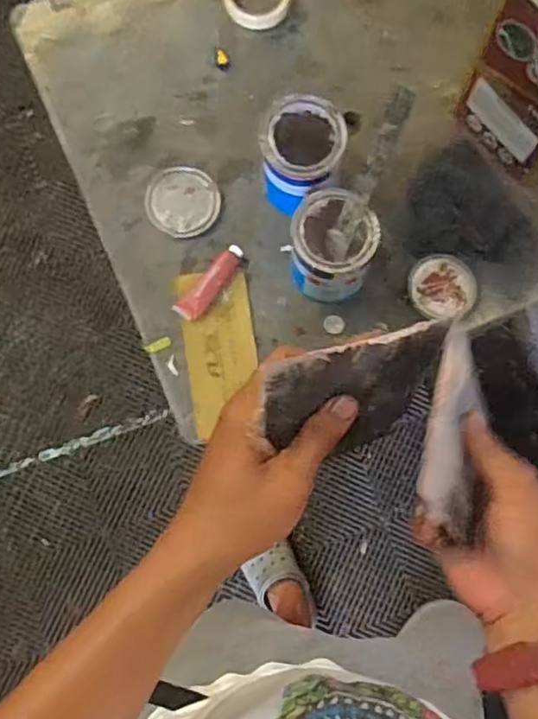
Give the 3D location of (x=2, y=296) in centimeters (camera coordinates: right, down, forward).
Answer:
(-62.2, -14.0, 156.2)

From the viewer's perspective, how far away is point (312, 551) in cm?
142.0

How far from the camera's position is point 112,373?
1.519 metres

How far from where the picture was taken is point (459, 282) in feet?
2.870

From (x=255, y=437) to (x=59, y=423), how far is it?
1.248 m

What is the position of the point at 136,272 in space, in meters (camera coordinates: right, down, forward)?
(-0.177, -0.114, 0.892)

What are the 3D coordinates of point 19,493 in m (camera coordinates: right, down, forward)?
(-0.572, 0.311, 1.481)

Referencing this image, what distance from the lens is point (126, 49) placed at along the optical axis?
37.72 inches

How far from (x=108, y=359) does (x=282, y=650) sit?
99.1cm

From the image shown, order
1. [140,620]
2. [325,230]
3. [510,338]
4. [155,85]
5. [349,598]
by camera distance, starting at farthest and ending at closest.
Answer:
[510,338], [349,598], [155,85], [325,230], [140,620]

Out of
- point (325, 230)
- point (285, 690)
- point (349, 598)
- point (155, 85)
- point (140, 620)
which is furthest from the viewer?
point (349, 598)

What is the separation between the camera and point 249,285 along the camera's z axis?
89.6 cm

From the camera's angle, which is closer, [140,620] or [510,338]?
[140,620]

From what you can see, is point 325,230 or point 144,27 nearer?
point 325,230

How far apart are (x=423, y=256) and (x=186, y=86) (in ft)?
1.344

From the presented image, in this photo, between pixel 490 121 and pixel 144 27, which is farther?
pixel 144 27

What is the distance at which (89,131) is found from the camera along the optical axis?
0.922 metres

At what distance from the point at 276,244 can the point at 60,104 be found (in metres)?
0.353

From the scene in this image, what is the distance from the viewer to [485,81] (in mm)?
827

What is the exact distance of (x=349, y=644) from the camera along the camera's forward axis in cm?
69.1

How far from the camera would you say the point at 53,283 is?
156.8 cm

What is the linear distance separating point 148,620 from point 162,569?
28mm

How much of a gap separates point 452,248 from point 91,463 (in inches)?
39.67
